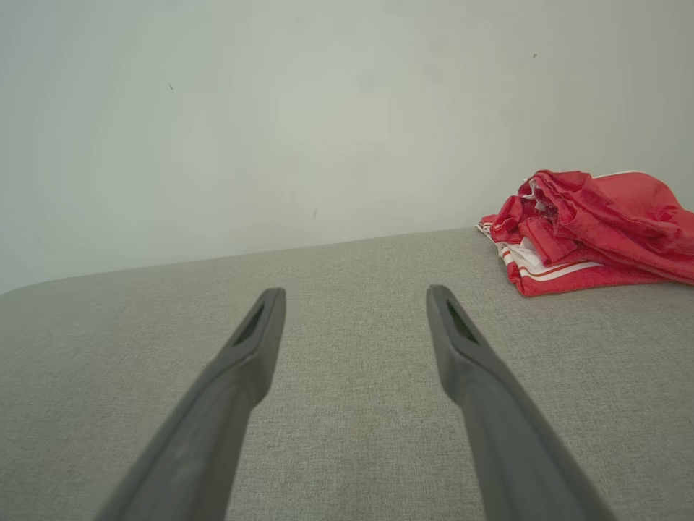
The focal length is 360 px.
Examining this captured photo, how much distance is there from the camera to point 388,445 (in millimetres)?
214

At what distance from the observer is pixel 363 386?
256 millimetres

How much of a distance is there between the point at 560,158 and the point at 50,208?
961 millimetres

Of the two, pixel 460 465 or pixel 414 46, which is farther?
pixel 414 46

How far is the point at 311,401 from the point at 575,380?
0.186 meters

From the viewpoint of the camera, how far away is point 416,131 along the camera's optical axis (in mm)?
602

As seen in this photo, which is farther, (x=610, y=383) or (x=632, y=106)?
(x=632, y=106)

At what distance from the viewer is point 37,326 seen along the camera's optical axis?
16.73 inches

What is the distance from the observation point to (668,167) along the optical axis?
1.889 feet

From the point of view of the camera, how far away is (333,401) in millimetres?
249

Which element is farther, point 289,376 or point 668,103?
point 668,103

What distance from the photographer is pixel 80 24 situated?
1.942ft

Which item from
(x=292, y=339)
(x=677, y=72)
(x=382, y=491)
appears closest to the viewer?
(x=382, y=491)

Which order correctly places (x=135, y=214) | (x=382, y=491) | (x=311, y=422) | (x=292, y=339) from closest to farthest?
(x=382, y=491)
(x=311, y=422)
(x=292, y=339)
(x=135, y=214)

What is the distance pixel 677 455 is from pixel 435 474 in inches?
5.40

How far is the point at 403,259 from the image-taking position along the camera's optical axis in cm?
42.1

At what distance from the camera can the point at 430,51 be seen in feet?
1.821

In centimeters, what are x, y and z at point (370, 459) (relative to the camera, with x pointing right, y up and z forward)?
(1.4, -12.2, 20.8)

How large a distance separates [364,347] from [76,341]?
0.308m

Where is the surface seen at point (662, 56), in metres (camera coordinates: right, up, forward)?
(0.480, 0.313, 0.516)

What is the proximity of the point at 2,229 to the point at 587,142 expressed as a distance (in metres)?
1.142

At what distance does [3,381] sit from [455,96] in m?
0.672

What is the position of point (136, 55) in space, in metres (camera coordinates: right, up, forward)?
(-0.338, 0.328, 0.602)
